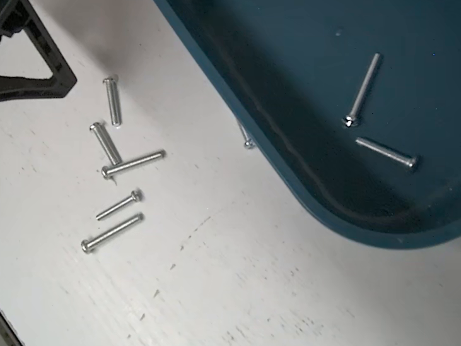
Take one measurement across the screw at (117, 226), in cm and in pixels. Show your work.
Physical span ≈ 4.5 cm
Endpoints: (82, 248), (140, 213)
Span in the image = √((140 - 82)² + (248 - 213)²) = 68 px
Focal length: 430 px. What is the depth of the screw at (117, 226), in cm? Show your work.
Distance = focal length · physical span / span in the image = 430 · 4.5 / 68 = 28.5 cm
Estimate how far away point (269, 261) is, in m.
0.250
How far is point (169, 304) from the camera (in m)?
0.262
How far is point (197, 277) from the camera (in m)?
0.261
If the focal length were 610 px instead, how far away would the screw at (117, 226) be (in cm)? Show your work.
Distance = focal length · physical span / span in the image = 610 · 4.5 / 68 = 40.4 cm
